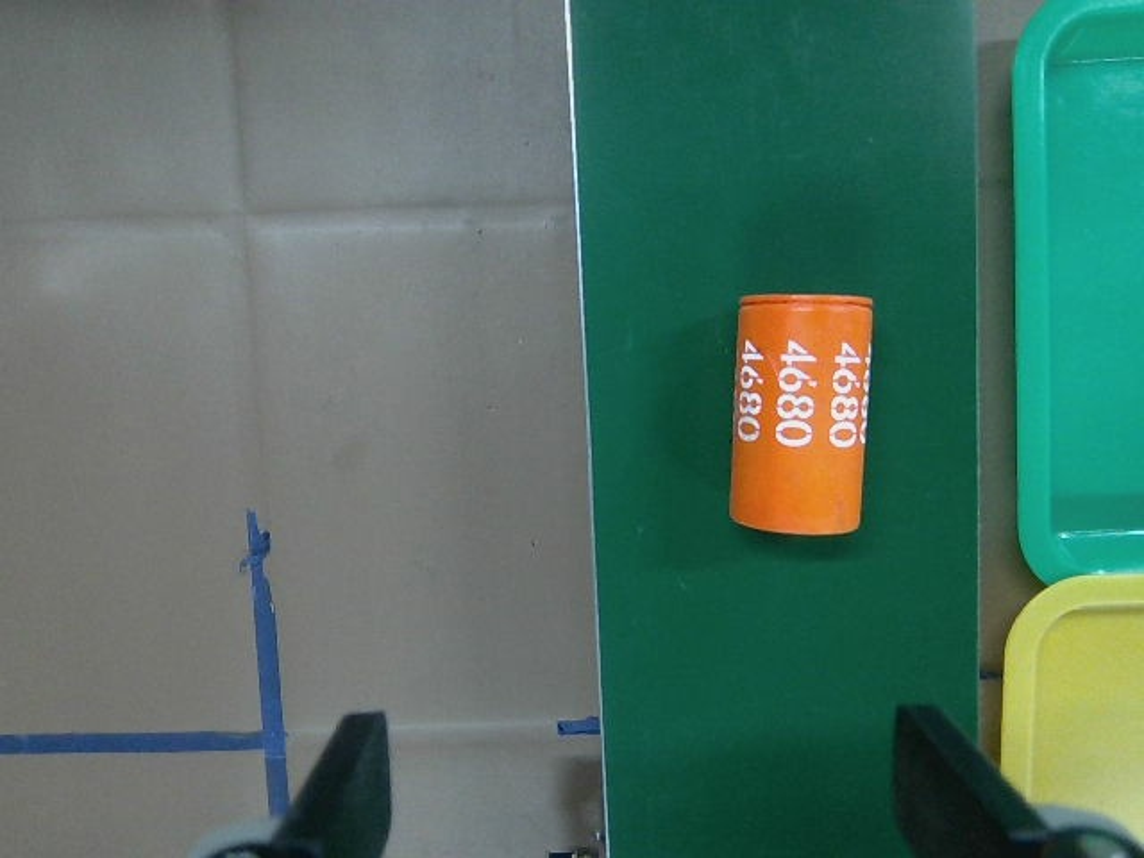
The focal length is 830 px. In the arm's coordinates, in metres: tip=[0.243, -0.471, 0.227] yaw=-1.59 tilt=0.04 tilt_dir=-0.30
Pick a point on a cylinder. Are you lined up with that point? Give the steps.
Cylinder: at (805, 344)
Going straight down, the gripper lands at: (604, 560)
Offset right in the picture ~ 0.068 m
Offset up in the picture ~ 0.080 m
Picture right, in the arm's axes = (cos(yaw), sin(yaw)) = (cos(-1.59), sin(-1.59)) = (-0.019, -1.000)
Picture up, in the arm's axes = (-sin(yaw), cos(yaw)) = (1.000, -0.019)
Move = offset right * picture right + offset up * picture up = 0.068 * (-0.019, -1.000) + 0.080 * (1.000, -0.019) = (0.079, -0.070) m
New position = tip + move = (0.243, -0.471) + (0.079, -0.070) = (0.322, -0.541) m
Distance to move = sqrt(0.079**2 + (-0.070)**2) = 0.106 m
Lined up (within 0.02 m)? 0.106 >= 0.02, so no
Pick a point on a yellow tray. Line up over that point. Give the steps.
Yellow tray: at (1075, 651)
Going straight down, the gripper lands at: (604, 560)
Offset right in the picture ~ 0.226 m
Offset up in the picture ~ -0.065 m
Picture right, in the arm's axes = (cos(yaw), sin(yaw)) = (cos(-1.59), sin(-1.59)) = (-0.019, -1.000)
Picture up, in the arm's axes = (-sin(yaw), cos(yaw)) = (1.000, -0.019)
Move = offset right * picture right + offset up * picture up = 0.226 * (-0.019, -1.000) + (-0.065) * (1.000, -0.019) = (-0.069, -0.225) m
New position = tip + move = (0.243, -0.471) + (-0.069, -0.225) = (0.174, -0.696) m
Distance to move = sqrt((-0.069)**2 + (-0.225)**2) = 0.235 m
Already lined up (within 0.02 m)? 0.235 >= 0.02, so no
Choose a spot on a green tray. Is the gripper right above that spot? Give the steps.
Green tray: at (1078, 72)
Going straight down, the gripper lands at: (604, 560)
Offset right in the picture ~ 0.217 m
Offset up in the picture ~ 0.202 m
Picture right, in the arm's axes = (cos(yaw), sin(yaw)) = (cos(-1.59), sin(-1.59)) = (-0.019, -1.000)
Picture up, in the arm's axes = (-sin(yaw), cos(yaw)) = (1.000, -0.019)
Move = offset right * picture right + offset up * picture up = 0.217 * (-0.019, -1.000) + 0.202 * (1.000, -0.019) = (0.198, -0.221) m
New position = tip + move = (0.243, -0.471) + (0.198, -0.221) = (0.441, -0.692) m
Distance to move = sqrt(0.198**2 + (-0.221)**2) = 0.297 m
Lined up (within 0.02 m)? 0.297 >= 0.02, so no
